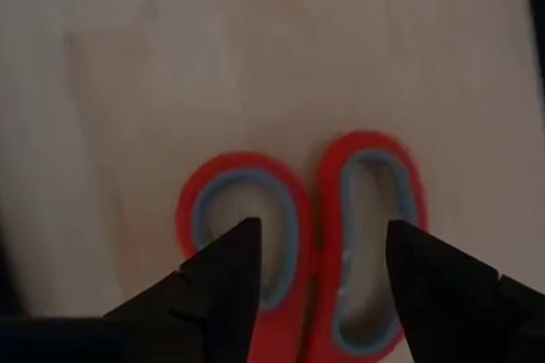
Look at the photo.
| Image vertical correction to aim the jaws at the scissors | down |
| L/R offset from the fingertips to the scissors | right 0.3 cm |
| end effector approach offset of the scissors | 0.9 cm |
